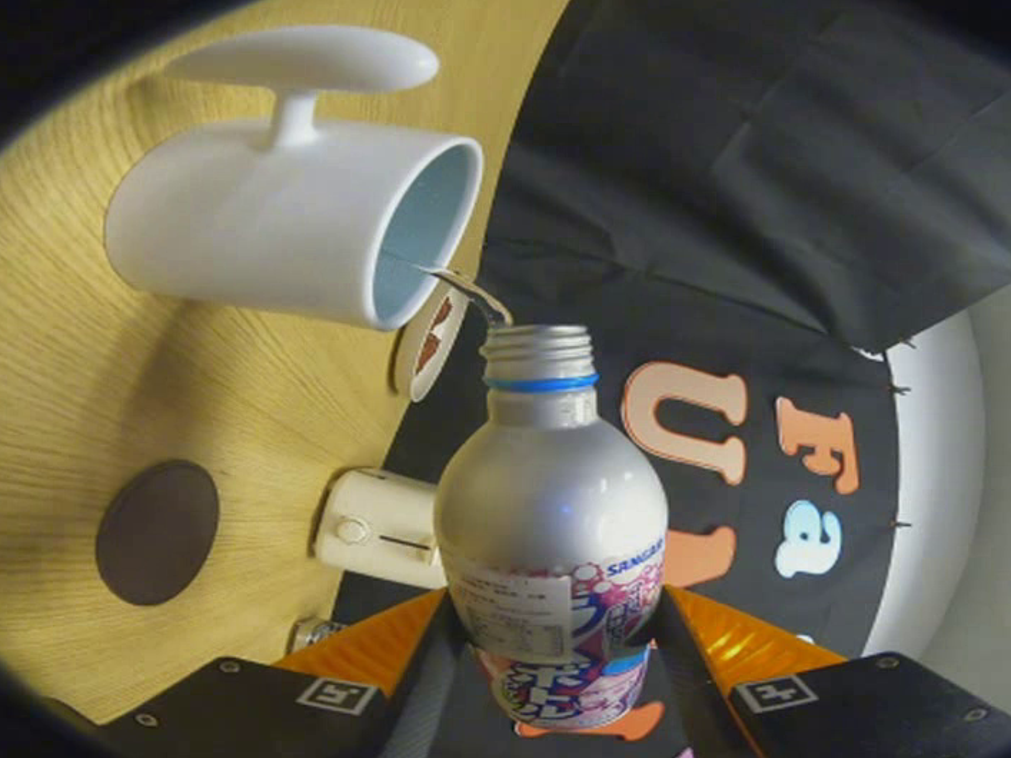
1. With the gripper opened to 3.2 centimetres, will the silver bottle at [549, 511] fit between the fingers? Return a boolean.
false
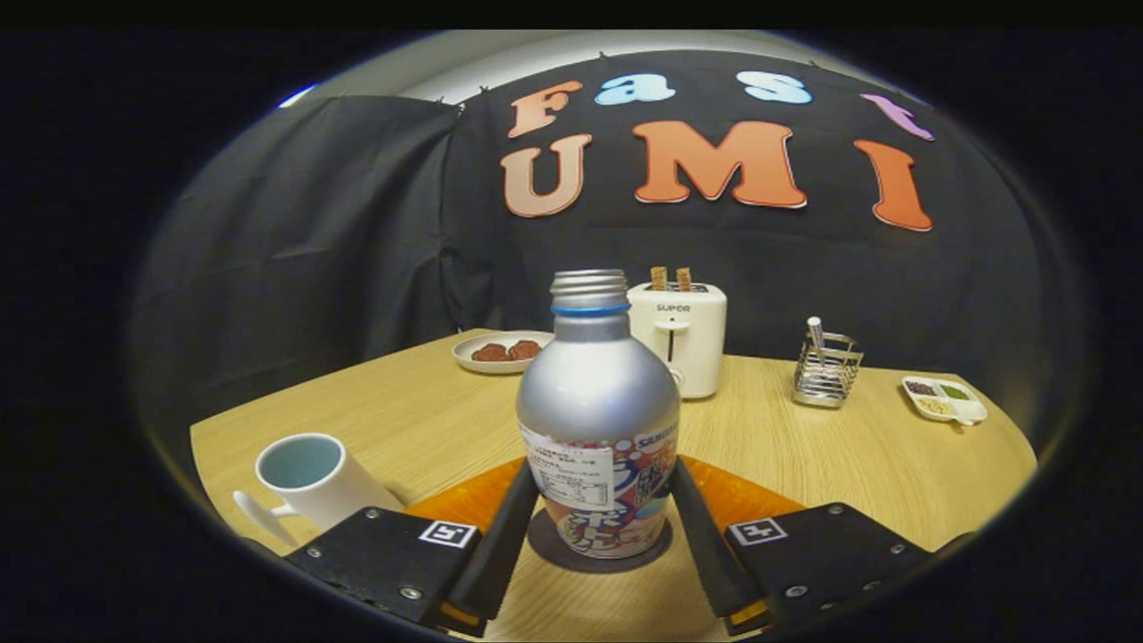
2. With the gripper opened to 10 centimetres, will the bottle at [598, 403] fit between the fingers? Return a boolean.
true
